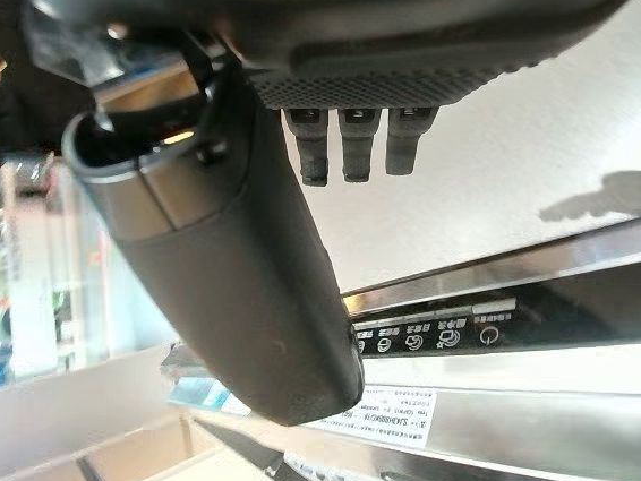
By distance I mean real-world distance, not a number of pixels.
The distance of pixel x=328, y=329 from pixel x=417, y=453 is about 3 inches.
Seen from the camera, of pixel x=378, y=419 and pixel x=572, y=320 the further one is pixel x=378, y=419.
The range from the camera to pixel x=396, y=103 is 3 inches.
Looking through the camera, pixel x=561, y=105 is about 6 inches away.
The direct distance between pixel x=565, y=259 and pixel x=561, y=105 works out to 3 inches.
